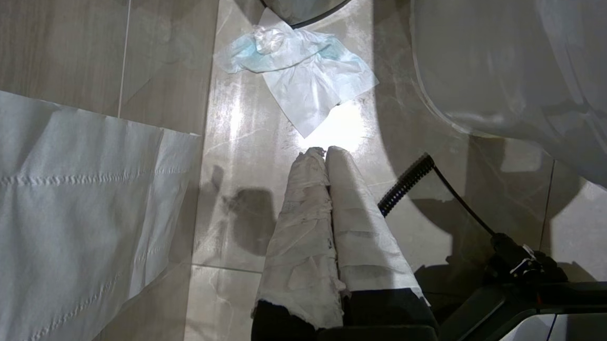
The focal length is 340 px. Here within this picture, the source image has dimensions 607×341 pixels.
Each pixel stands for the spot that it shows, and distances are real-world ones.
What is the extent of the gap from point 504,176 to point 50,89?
0.66 m

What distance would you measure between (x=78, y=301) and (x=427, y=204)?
568 mm

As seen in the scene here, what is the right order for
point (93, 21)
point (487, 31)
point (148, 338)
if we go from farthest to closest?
point (148, 338)
point (487, 31)
point (93, 21)

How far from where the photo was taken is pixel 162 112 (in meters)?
0.41

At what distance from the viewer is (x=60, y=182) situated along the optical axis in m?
0.11

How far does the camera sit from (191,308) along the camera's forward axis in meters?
0.59

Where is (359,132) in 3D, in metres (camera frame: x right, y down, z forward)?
(0.098, -0.065, 0.598)

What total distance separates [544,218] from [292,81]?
50.8 cm

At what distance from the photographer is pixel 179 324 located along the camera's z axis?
56.3 cm

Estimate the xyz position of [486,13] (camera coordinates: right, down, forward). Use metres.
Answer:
(0.203, -0.174, 0.385)

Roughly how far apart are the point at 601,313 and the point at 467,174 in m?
0.29

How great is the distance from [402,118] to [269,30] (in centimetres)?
27.1

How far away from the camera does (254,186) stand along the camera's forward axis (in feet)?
1.94

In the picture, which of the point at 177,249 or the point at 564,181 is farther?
the point at 564,181

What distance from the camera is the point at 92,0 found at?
26.2 centimetres

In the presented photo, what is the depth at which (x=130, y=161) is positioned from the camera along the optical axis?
15.0 cm

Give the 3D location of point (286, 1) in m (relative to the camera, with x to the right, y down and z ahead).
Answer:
(-0.026, -0.248, 0.502)

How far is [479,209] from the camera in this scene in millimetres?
609

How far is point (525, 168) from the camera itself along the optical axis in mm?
610

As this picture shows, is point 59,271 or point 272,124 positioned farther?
point 272,124

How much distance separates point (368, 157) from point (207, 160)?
0.28 meters

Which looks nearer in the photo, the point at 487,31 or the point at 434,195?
the point at 487,31

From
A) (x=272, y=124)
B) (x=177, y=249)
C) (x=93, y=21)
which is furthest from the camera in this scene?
(x=272, y=124)
